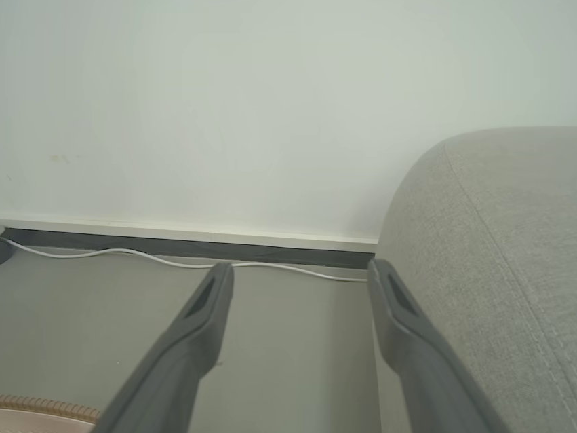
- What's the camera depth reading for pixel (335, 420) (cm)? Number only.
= 42
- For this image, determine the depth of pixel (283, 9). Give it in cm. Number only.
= 44
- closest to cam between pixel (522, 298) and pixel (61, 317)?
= pixel (522, 298)
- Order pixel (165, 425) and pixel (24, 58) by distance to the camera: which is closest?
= pixel (165, 425)
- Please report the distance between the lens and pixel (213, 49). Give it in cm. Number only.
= 48
